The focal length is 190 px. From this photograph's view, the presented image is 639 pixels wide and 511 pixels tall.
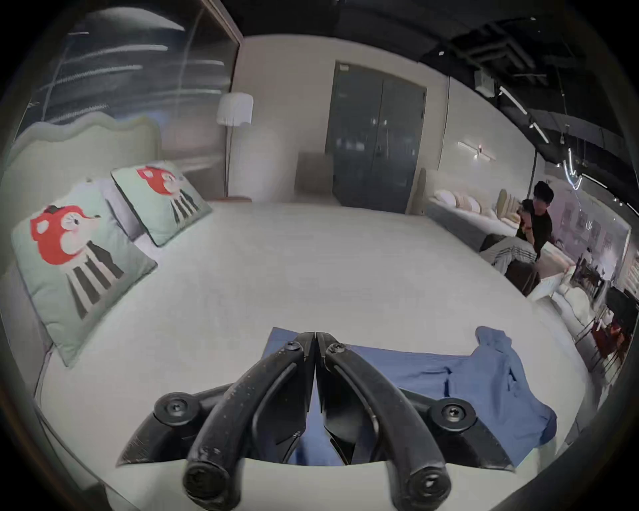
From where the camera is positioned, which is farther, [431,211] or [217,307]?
[431,211]

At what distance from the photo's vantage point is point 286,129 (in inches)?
83.42

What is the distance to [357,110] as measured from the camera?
2.08 metres

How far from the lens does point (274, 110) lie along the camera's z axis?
6.465 ft

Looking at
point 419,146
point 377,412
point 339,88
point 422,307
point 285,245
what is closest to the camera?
point 377,412

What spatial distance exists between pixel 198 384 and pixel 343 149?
276.6cm

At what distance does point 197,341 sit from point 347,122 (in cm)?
279.7

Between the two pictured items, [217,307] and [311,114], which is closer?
[217,307]

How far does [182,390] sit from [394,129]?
316.8 centimetres

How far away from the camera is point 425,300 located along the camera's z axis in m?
0.46

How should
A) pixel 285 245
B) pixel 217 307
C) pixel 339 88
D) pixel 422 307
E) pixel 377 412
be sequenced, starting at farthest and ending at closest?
pixel 339 88
pixel 285 245
pixel 422 307
pixel 217 307
pixel 377 412

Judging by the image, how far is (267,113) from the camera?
1.98m

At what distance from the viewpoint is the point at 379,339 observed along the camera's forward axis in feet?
1.12

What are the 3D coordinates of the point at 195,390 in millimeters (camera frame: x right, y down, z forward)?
(-195, 212, 201)

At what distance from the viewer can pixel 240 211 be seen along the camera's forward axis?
92.3 centimetres

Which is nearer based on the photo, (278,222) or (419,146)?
(278,222)

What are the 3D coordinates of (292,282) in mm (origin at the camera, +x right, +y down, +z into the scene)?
(-71, 69, 474)

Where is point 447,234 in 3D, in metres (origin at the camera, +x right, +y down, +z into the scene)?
(0.795, -0.127, 1.003)

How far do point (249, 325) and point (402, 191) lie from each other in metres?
3.03

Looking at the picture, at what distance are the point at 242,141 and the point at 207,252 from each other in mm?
2259

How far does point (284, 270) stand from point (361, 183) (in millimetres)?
2481

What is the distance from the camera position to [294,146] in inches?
88.58

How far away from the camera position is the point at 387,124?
2196 millimetres
